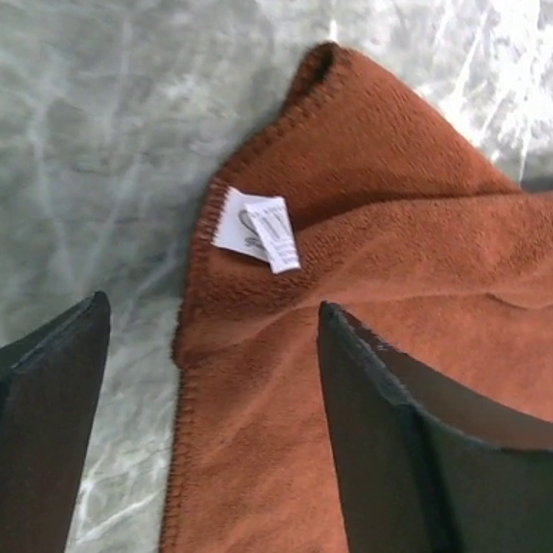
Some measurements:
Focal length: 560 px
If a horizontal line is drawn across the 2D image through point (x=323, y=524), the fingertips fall above it.
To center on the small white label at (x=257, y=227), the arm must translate right.
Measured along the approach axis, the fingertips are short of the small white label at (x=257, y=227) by 3.2 centimeters.
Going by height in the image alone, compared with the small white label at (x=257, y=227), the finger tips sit lower.
